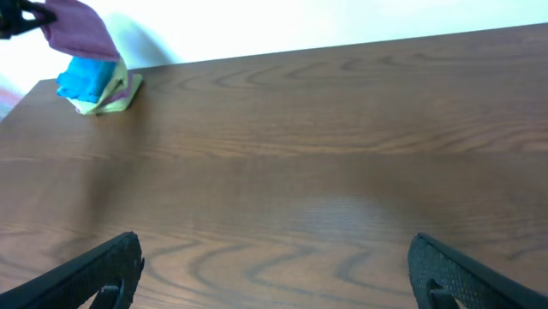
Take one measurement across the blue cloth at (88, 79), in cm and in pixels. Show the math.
Actual size ≈ 12.0 cm
Edges: (59, 75), (107, 83)
Size in pixels = √((107 - 59)² + (83 - 75)²) = 49 px
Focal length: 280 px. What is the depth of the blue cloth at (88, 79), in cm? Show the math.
Distance = focal length · actual size / size in pixels = 280 · 12.0 / 49 = 68.6 cm
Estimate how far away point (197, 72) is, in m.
0.790
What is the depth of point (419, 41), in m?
0.665
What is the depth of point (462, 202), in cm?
42.4
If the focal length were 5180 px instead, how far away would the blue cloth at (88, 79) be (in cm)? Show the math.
Distance = focal length · actual size / size in pixels = 5180 · 12.0 / 49 = 1268.6 cm
